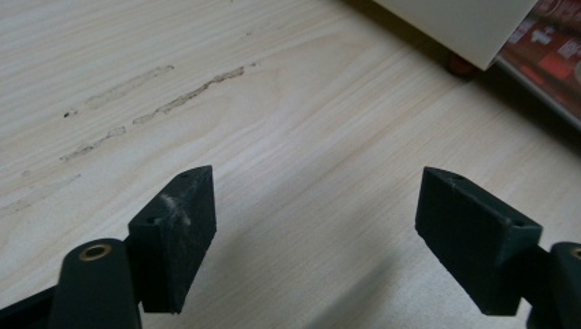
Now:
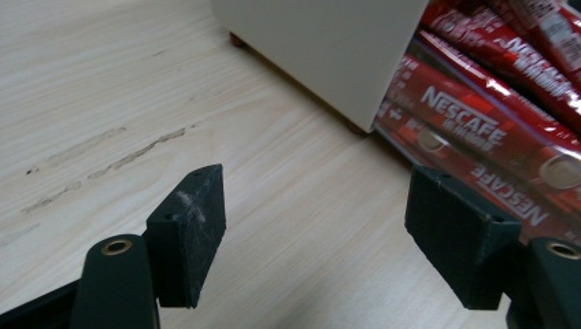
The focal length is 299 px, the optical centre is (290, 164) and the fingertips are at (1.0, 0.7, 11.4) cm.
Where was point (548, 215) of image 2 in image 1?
out of view
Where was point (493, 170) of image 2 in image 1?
out of view
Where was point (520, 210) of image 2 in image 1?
out of view
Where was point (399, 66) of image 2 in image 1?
out of view
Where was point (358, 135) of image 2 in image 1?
[459, 77]
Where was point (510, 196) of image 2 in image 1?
out of view
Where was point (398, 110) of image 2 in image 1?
[546, 30]
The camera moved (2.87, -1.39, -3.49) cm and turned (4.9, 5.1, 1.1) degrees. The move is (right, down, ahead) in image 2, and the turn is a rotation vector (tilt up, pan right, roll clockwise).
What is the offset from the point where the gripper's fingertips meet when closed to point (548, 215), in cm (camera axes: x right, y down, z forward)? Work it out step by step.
In image 1: out of view, so can't triangulate
Estimated depth ≈ 13.1 cm
Right of the camera ≈ 11.5 cm
Down from the camera ≈ 2.3 cm
Offset = (right, down, depth) − fingertips = (11.5, 2.3, 13.1) − (1.0, 0.7, 11.4) = (10.5, 1.6, 1.7) cm
Is that point where the fingertips would close? no
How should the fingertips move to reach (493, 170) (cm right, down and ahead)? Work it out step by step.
In image 1: out of view, so can't triangulate
Estimated depth ≈ 13.8 cm
Right of the camera = (x − centre x) × depth / focal length = (493 − 290) × 13.8 / 299 = 9.4 cm
Down from the camera = (y − centre y) × depth / focal length = (170 − 164) × 13.8 / 299 = 0.3 cm
Offset = (right, down, depth) − fingertips = (9.4, 0.3, 13.8) − (1.0, 0.7, 11.4) = (8.4, -0.4, 2.4) cm
Is that point where the fingertips would close? no
